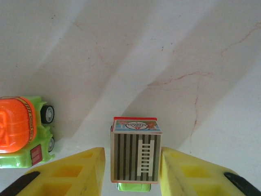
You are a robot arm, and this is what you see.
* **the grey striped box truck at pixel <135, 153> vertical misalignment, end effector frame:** Up by 1 centimeter
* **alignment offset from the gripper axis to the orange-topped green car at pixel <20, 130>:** Left by 6 centimeters; up by 2 centimeters
